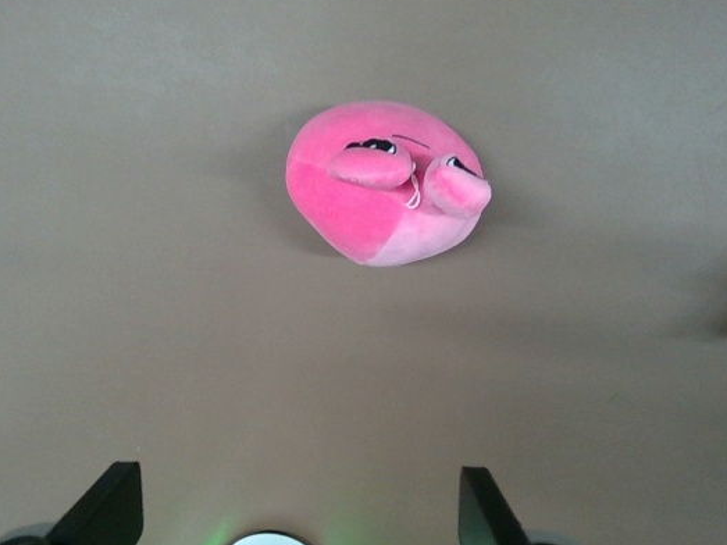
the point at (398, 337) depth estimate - 24.3 in
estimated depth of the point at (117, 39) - 21.2 in
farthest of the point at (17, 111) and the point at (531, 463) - the point at (531, 463)
